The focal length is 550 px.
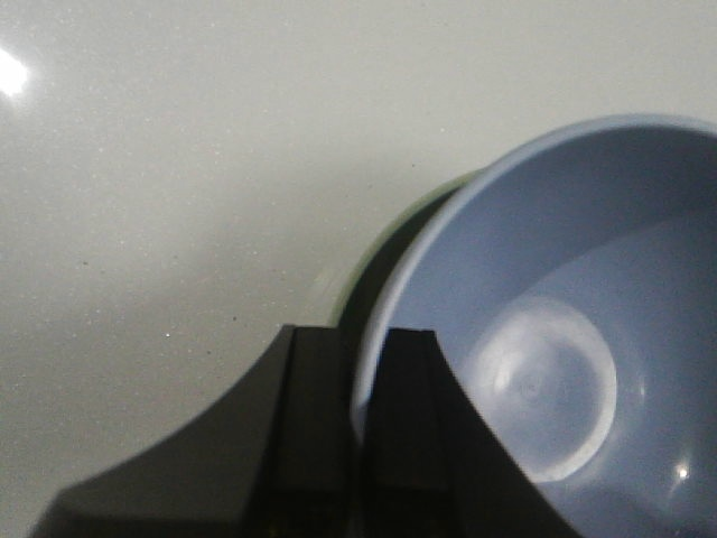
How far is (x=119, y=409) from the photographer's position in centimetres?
18.0

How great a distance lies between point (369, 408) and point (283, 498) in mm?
26

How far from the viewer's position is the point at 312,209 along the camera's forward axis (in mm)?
196

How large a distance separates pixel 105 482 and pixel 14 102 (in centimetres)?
16.4

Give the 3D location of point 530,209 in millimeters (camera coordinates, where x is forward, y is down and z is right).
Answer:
(150, -10, 47)

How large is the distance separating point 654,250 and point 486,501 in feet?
0.402

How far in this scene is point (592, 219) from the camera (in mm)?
158

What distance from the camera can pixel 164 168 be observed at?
189mm

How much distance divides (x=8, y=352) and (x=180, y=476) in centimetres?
14.2

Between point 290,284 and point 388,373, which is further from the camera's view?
point 290,284

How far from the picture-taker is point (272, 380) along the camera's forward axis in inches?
3.61

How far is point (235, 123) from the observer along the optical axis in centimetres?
19.4

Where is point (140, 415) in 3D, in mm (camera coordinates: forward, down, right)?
(180, 56, -71)

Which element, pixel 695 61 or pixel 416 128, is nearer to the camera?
pixel 416 128

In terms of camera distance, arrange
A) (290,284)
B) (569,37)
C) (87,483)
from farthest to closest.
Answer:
(569,37) > (290,284) > (87,483)

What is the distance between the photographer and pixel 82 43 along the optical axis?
0.618 ft

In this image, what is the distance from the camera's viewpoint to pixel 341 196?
0.198 metres

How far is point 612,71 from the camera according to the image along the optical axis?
220 millimetres

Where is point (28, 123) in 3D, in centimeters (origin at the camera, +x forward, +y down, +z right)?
(18.3, -4.0, -10.9)

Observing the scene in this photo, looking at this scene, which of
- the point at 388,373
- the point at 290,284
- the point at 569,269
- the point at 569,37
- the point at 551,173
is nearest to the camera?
the point at 388,373

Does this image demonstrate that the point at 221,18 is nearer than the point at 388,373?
No

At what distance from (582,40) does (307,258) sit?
139 mm

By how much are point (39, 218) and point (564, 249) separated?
0.546 feet
